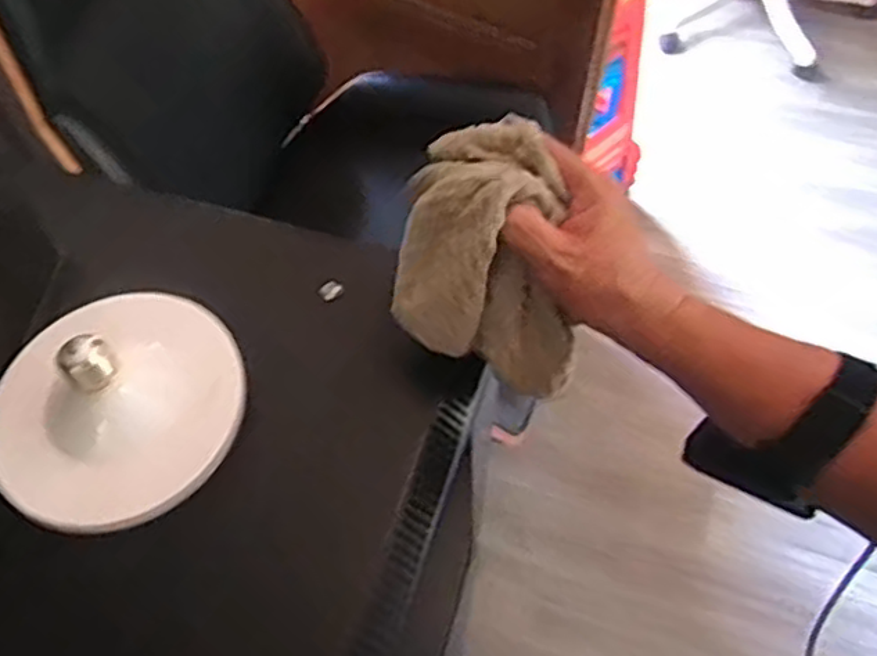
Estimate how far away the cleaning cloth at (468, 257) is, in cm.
42.0
